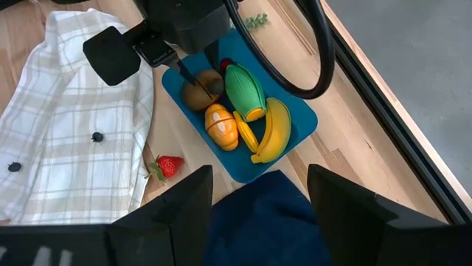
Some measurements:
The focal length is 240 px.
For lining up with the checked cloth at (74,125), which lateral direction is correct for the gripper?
Left
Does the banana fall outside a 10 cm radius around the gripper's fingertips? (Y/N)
Y
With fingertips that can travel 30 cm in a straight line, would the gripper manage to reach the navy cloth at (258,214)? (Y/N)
Y
